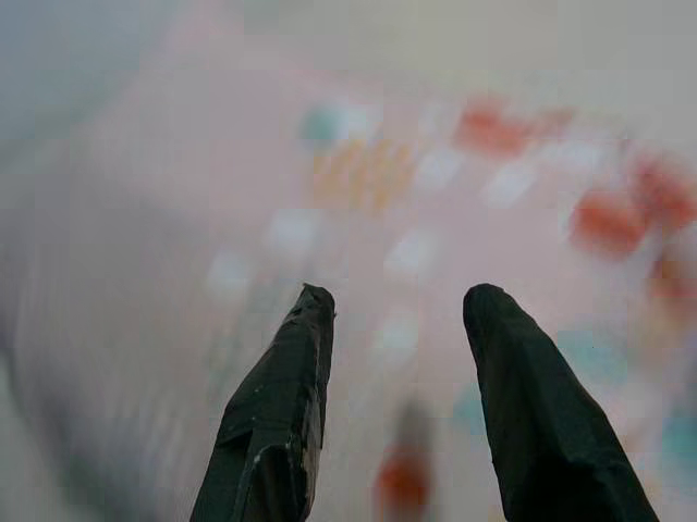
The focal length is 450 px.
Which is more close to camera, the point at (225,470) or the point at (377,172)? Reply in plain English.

The point at (225,470) is the nearer one.

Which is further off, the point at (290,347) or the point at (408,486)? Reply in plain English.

The point at (408,486), by depth.

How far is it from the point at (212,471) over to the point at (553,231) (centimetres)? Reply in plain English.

Looks like 16 centimeters.

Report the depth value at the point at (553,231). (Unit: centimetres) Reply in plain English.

18 centimeters from the camera.

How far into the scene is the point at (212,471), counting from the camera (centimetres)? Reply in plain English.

Roughly 6 centimeters.

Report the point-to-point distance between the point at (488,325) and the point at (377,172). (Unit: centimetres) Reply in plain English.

Straight line: 15 centimeters.

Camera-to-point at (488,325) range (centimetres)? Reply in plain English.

Its depth is about 9 centimeters.

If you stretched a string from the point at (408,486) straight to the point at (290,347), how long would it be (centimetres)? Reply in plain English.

~11 centimeters

